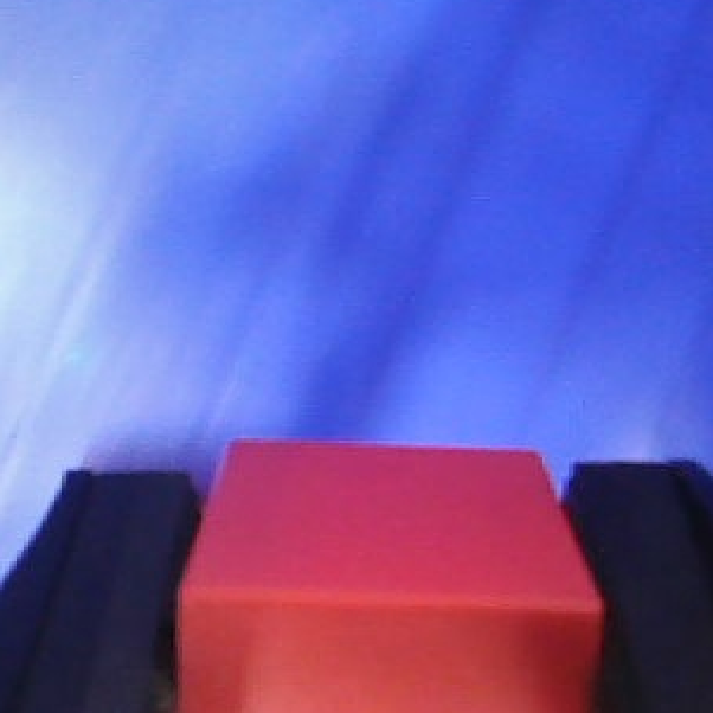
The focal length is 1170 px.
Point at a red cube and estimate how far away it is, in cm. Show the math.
Position in the image: (389, 638)
Edge pixels: (178, 638), (602, 638)
Apparent size = 602 - 178 = 424 px
Real size: about 3.2 cm
Depth = focal length * real size / apparent size = 1170 * 3.2 / 424 = 8.8 cm
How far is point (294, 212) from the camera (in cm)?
24.7
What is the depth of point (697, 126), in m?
0.258
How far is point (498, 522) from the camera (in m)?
0.102
